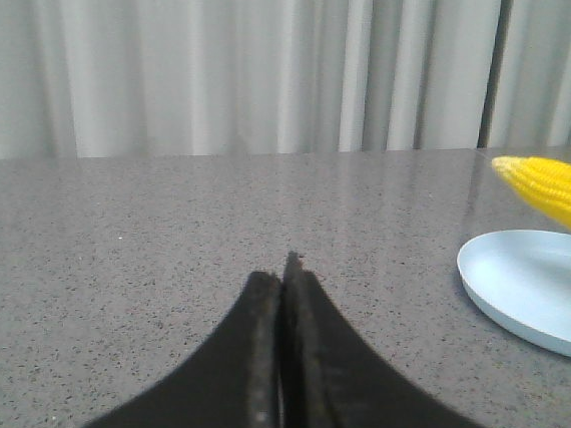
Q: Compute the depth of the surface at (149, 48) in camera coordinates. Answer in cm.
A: 71.8 centimeters.
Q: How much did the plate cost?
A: The photo can't show what the plate cost.
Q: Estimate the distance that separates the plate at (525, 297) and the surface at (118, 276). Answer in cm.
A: 35.4 centimeters.
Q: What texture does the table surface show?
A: speckled
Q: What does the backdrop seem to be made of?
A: pleated fabric
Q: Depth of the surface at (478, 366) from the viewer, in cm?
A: 34.7 centimeters.
